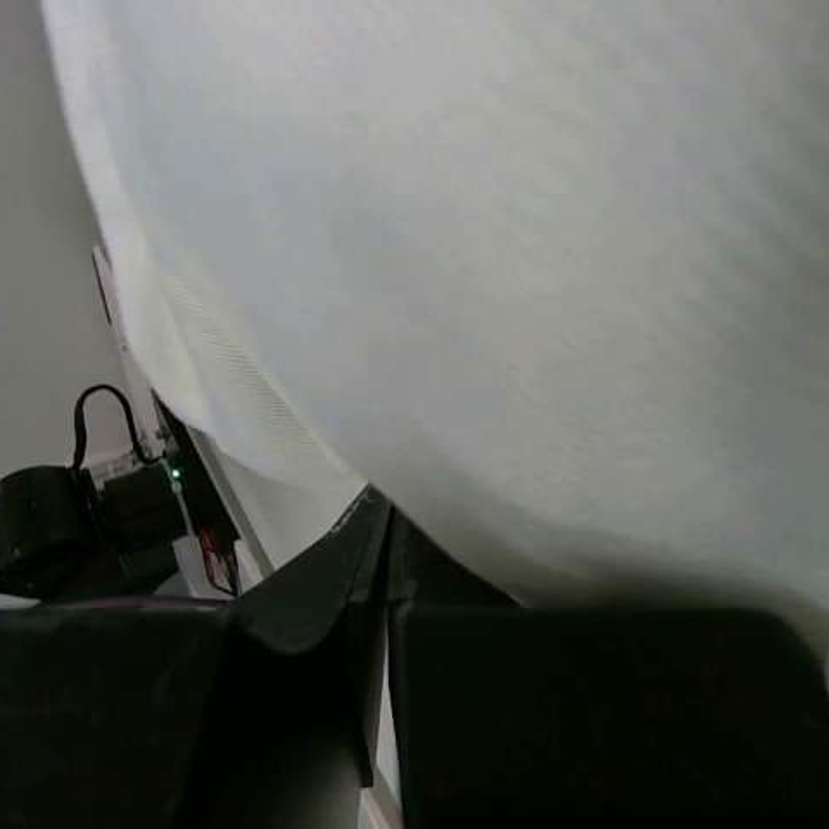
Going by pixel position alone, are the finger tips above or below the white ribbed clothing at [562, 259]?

Below.

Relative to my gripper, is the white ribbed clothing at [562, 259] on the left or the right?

Right.

